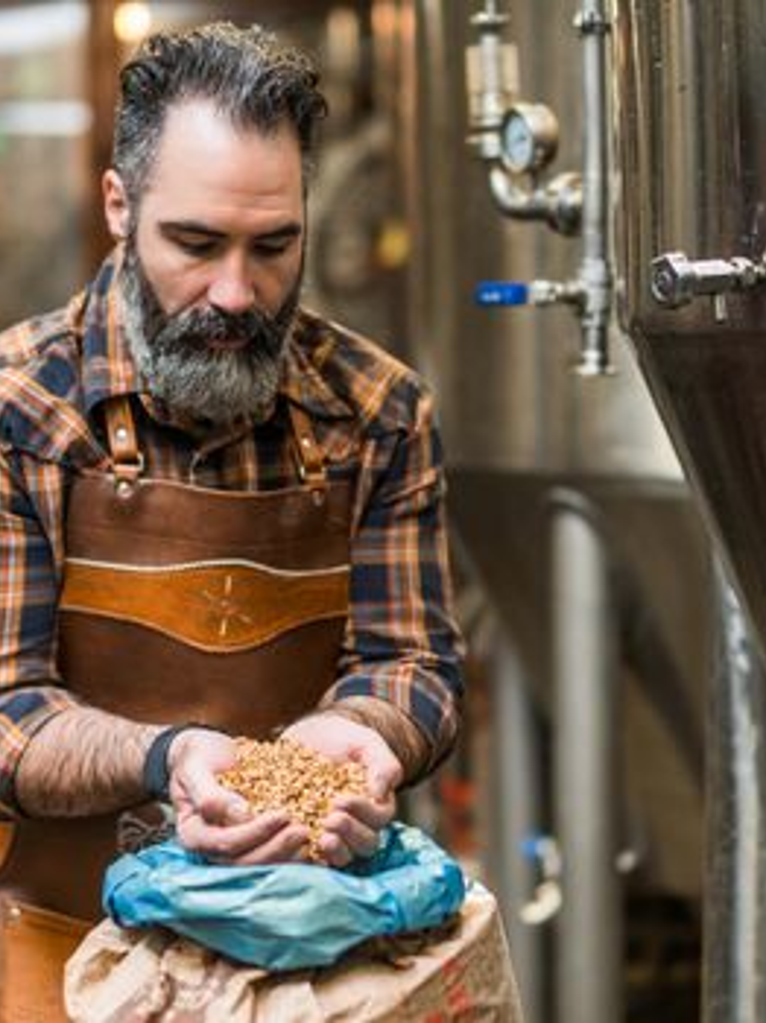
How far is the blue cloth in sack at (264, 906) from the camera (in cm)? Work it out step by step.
Opposite edges: (104, 913), (468, 885)
Physical size ≈ 28.1 cm
Size in pixels = √((468 - 104)² + (913 - 885)²) = 365 px
Focal length ≈ 2420 px
Distance from the camera = focal length · physical size / size in pixels = 2420 · 28.1 / 365 = 186.3 cm
